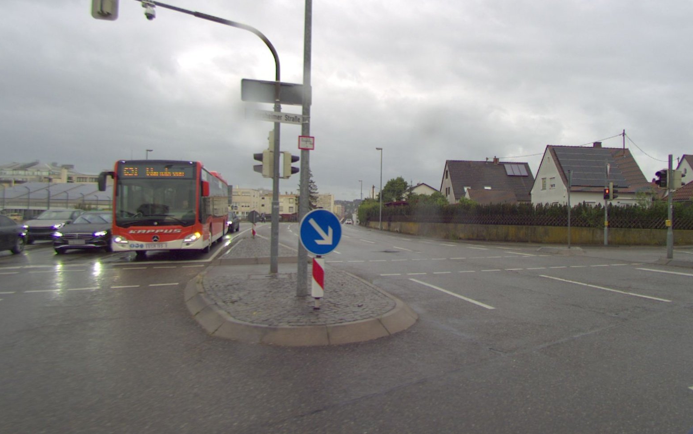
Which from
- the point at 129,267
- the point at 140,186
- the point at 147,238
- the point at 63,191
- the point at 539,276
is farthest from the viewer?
the point at 63,191

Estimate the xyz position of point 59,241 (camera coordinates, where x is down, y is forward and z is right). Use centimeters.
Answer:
(80, 1567, -1001)

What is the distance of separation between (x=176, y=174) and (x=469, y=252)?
1019 centimetres

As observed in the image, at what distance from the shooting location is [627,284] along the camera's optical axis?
851cm

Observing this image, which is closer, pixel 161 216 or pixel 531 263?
pixel 531 263

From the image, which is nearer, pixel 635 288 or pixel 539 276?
pixel 635 288

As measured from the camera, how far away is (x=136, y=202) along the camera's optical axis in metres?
14.6

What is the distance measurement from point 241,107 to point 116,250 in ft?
29.0

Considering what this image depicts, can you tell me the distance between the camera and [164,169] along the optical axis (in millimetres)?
13368

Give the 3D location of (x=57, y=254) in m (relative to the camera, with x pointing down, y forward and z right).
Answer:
(1.21, 15.18, -9.79)

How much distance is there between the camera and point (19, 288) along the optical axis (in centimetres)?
847

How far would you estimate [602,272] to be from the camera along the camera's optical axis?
33.4 feet

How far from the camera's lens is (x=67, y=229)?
51.6 feet

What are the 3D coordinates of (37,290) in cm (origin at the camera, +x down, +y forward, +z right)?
(128, 815, -560)

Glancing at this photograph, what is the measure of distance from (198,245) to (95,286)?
16.2 feet

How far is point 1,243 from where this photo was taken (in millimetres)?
14784

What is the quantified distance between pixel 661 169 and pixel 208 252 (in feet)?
50.0

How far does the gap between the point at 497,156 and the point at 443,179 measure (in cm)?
899

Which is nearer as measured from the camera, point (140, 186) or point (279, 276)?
point (279, 276)

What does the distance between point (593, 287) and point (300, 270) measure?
20.5ft

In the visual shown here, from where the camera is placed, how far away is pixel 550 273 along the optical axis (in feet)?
33.1

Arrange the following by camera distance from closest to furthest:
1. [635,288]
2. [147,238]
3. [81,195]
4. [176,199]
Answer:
[635,288] → [147,238] → [176,199] → [81,195]

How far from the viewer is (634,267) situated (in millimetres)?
10989
